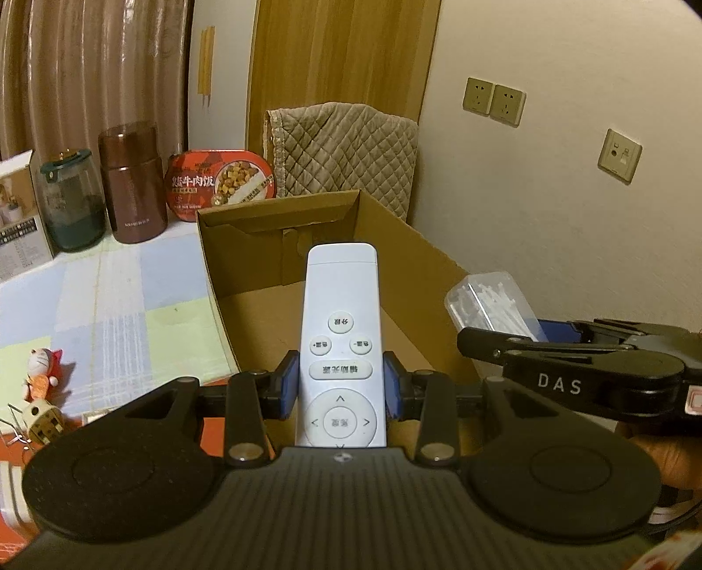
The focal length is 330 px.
Determine whether the red instant-rice bowl at pixel [222, 182] is positioned farther from the camera than point [244, 337]. True or false?
true

Determine whether the floss case at pixel [492, 303] or the white remote control at pixel [340, 333] is closer to the camera.
the white remote control

What's the depth to the checked tablecloth at pixel [110, 298]? Roughly is fine. Spell it out.
thirty-seven centimetres

distance camera the open cardboard box at pixel [272, 211]
Roughly is fine. Spell it out.
thirty-seven centimetres

At what distance from the camera does the brown flask at pixel [132, 184] appear? Roughly is fine. Spell it out.
forty-three centimetres

Report the depth value at point [333, 169]. Roughly is fine. Spell it out.
seventy centimetres

